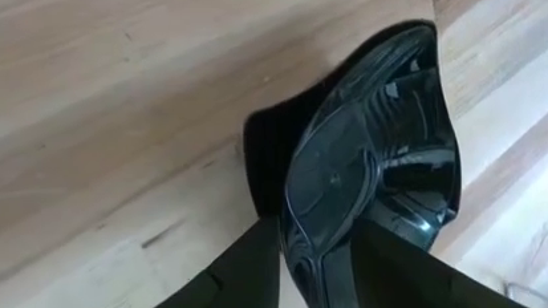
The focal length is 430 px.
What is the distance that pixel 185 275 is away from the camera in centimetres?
15.1

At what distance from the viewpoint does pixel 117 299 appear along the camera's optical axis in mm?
138

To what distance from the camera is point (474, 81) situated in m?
0.232

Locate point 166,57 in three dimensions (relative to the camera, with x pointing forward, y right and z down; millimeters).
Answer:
(132, -33, -29)

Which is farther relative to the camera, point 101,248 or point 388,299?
point 101,248

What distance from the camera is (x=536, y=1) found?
25.3cm

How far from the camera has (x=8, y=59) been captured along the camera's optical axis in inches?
4.29

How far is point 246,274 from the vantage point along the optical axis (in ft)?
0.240

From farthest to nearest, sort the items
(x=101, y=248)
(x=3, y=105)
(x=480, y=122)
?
(x=480, y=122)
(x=101, y=248)
(x=3, y=105)

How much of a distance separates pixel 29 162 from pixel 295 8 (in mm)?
100

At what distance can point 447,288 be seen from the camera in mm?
67

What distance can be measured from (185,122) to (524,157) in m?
0.243

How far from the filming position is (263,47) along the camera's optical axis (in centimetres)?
15.1

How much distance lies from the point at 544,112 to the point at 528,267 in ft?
0.394

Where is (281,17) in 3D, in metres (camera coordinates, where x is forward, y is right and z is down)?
(0.154, 0.003, -0.048)

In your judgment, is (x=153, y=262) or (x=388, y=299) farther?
(x=153, y=262)

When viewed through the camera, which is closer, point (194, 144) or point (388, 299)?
point (388, 299)

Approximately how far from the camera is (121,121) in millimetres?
128

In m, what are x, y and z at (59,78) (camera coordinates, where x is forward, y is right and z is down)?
(0.116, -0.058, -0.020)

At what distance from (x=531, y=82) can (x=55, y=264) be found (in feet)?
0.918

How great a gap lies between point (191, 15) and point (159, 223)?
0.068 meters

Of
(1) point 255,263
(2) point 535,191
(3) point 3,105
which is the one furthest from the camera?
(2) point 535,191

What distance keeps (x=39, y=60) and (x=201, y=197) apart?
0.212ft
